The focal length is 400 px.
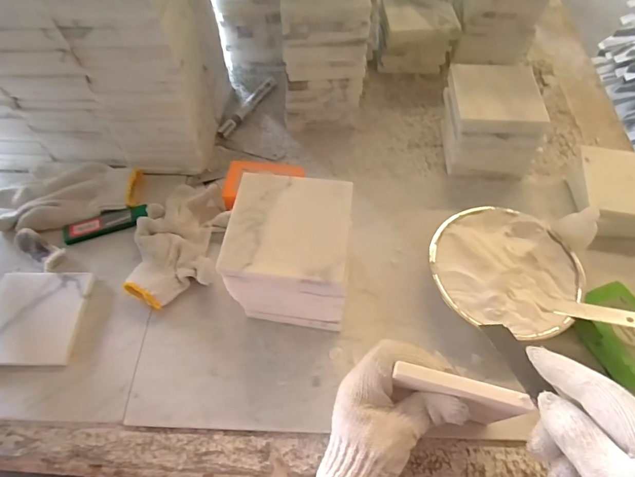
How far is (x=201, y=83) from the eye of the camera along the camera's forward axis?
20.48 inches

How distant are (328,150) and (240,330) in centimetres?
28.5

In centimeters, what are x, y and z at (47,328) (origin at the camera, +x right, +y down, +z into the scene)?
(-28.6, 9.5, 42.6)

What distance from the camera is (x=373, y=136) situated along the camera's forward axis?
0.59m

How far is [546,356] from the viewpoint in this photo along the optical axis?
285 millimetres

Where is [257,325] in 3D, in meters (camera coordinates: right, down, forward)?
(-0.063, 0.092, 0.427)

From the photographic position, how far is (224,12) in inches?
23.22

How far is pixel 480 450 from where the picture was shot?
36.9 cm

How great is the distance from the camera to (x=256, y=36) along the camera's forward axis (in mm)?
624

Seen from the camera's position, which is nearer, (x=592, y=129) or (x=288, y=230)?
(x=288, y=230)

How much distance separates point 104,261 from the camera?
467mm

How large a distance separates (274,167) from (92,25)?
0.23 m

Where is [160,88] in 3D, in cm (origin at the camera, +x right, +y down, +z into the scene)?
(-17.4, -16.6, 44.5)

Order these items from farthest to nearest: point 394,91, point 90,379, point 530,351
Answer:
point 394,91
point 90,379
point 530,351

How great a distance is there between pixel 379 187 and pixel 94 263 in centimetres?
36.1

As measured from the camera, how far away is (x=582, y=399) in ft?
0.85

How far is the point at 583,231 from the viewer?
1.390 feet

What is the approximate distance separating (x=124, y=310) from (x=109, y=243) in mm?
93

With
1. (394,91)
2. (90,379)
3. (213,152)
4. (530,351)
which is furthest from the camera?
(394,91)

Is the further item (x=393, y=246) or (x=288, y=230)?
(x=393, y=246)

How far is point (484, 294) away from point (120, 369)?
37.0 cm

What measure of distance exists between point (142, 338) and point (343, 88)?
39.5 cm

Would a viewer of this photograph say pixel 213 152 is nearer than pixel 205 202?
No
